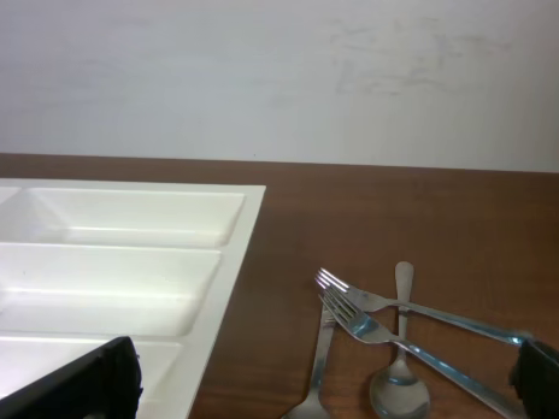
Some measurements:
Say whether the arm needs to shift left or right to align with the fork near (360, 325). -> right
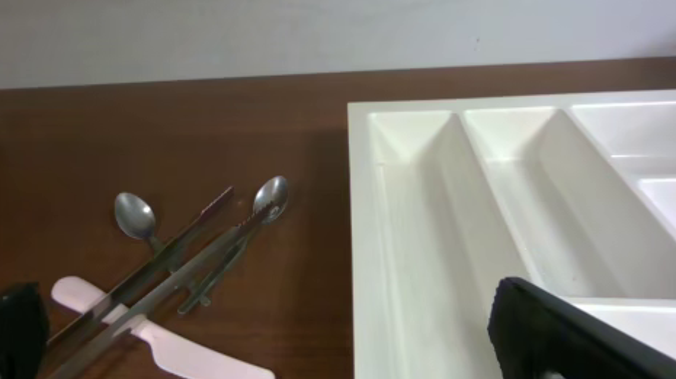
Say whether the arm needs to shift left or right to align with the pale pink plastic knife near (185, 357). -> left
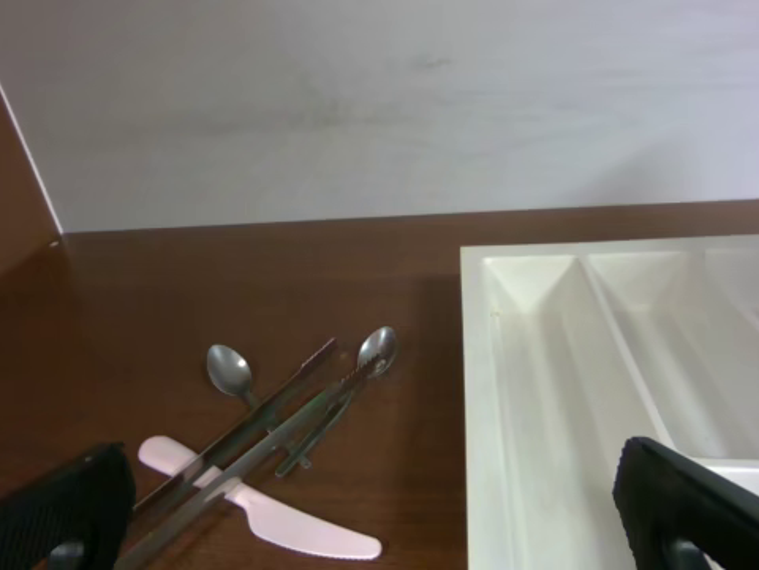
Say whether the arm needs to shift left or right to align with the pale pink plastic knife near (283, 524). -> left
